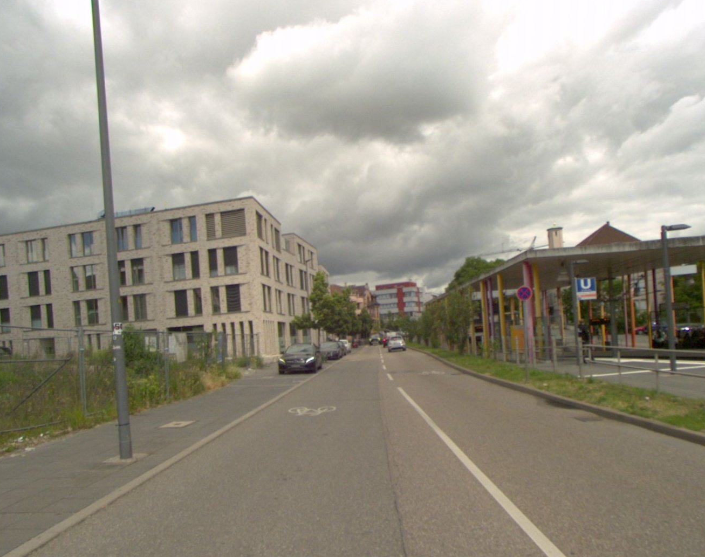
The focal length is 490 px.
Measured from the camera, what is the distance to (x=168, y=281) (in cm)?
4571

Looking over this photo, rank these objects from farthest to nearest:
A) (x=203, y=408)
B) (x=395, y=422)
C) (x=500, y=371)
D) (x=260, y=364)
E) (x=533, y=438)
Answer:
(x=260, y=364) → (x=500, y=371) → (x=203, y=408) → (x=395, y=422) → (x=533, y=438)

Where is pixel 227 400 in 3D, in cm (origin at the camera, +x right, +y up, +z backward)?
(-365, -356, -1390)

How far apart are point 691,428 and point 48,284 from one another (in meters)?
55.1

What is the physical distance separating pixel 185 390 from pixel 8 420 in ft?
19.9

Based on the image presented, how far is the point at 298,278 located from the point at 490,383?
149 ft

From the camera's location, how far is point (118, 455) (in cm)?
638

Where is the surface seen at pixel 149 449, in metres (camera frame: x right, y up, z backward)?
(-3.30, -2.79, -7.69)

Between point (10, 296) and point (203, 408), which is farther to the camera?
point (10, 296)

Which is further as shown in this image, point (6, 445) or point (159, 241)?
point (159, 241)

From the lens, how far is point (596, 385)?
485 inches

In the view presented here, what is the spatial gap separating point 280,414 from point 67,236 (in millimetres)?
46763

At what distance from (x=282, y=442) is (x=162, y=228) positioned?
4253 cm

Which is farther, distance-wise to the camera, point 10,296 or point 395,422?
point 10,296

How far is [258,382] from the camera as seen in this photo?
64.3 feet

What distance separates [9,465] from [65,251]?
161 ft

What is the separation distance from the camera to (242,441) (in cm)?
815

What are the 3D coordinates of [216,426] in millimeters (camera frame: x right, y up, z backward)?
(-2773, -3019, -9671)

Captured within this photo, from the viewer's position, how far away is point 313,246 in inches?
2711

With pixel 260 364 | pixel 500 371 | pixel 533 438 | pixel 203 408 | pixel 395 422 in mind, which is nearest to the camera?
pixel 533 438

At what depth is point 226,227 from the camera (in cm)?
4503

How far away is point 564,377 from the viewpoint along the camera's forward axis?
16000 mm

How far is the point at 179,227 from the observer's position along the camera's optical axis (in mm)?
46148
